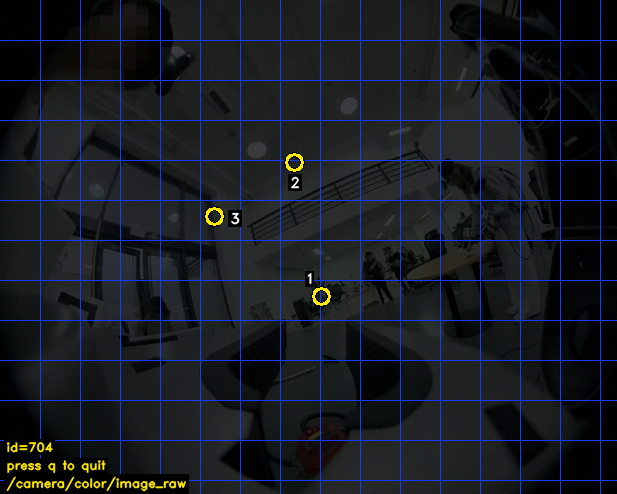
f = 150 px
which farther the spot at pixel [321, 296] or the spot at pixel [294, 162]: the spot at pixel [321, 296]
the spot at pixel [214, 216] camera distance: 11.6 ft
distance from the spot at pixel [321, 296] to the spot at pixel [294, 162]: 16.6 ft
